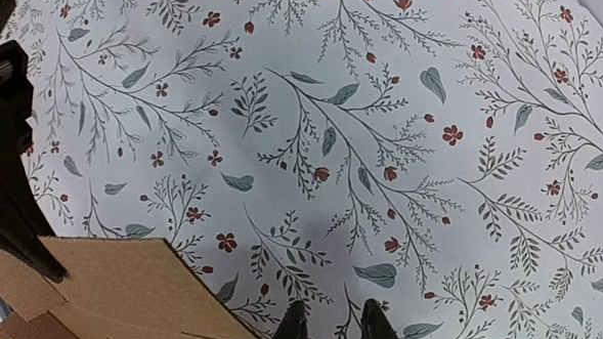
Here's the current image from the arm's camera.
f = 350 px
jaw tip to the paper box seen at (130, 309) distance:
8.9 centimetres
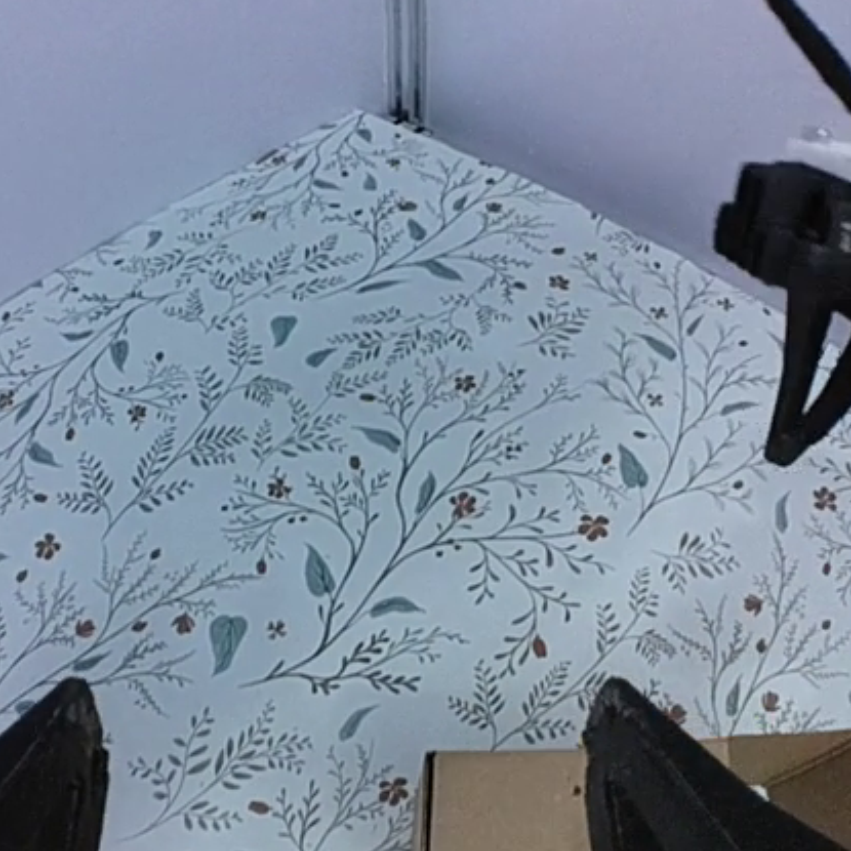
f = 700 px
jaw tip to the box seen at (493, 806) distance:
14.1 centimetres
